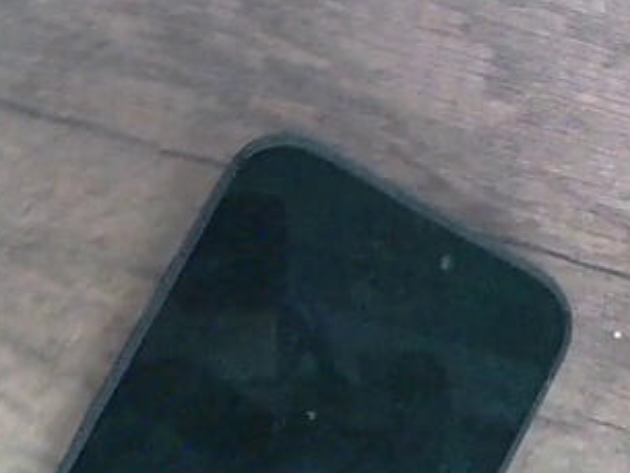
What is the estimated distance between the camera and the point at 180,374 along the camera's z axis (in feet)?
0.464

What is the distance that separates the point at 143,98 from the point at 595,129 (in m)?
0.090

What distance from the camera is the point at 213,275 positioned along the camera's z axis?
5.61 inches

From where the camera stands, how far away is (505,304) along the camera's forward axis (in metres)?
0.149

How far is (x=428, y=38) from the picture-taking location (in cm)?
16.0

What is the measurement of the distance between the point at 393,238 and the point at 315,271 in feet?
0.051

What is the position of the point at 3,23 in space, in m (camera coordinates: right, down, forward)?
(-0.058, -0.039, 0.147)

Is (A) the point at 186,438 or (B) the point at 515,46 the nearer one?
(A) the point at 186,438

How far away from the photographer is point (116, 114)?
0.150 meters

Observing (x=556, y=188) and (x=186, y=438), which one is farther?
(x=556, y=188)

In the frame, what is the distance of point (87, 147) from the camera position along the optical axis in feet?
0.488

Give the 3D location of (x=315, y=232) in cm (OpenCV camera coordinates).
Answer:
(0.0, -0.1, 14.5)

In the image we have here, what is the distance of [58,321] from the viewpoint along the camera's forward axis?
14.7cm

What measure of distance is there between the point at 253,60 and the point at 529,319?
71 mm

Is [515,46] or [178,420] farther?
[515,46]

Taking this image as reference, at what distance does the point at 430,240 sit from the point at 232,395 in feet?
0.148

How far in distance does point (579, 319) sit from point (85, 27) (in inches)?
4.38

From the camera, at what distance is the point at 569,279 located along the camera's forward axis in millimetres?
163

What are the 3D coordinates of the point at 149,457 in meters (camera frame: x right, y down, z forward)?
(-0.029, 0.039, 0.140)

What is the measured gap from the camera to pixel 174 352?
0.464 ft

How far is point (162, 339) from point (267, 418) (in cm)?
2.3
